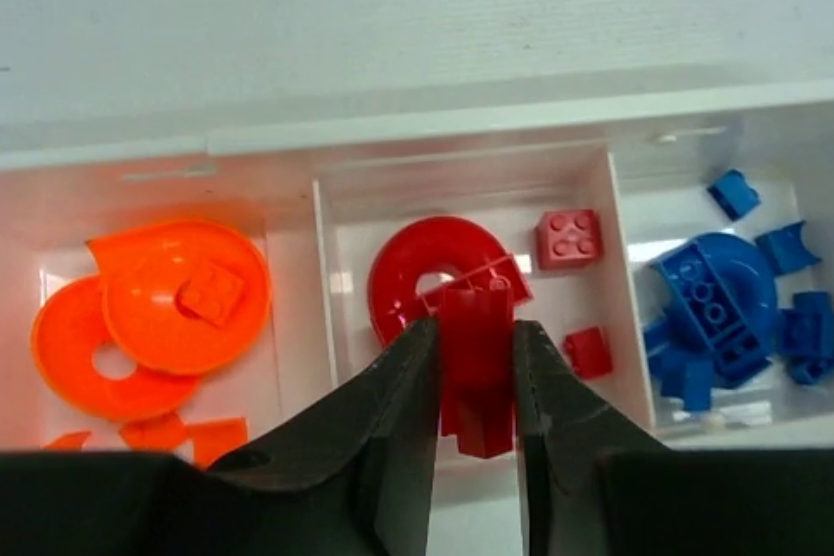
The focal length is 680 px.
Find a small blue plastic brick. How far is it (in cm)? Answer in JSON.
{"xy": [731, 191], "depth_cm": 23.6}
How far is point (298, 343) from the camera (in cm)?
21.9
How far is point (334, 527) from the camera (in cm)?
6.1
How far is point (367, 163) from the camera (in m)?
0.187
